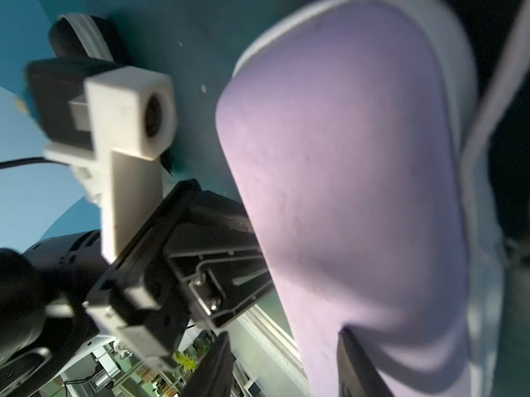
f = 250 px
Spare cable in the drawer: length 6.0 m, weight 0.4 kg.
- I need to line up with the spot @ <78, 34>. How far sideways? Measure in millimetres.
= left 180
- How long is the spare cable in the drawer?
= The spare cable in the drawer is 6.0 m long.
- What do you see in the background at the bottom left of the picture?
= There are shelves with assorted items on them at the bottom left.
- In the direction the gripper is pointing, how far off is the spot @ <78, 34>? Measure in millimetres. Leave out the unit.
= 197
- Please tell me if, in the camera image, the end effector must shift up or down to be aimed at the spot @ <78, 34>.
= up
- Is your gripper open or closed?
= Open, fingers apart
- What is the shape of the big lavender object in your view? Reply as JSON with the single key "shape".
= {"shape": "rounded rectangle"}
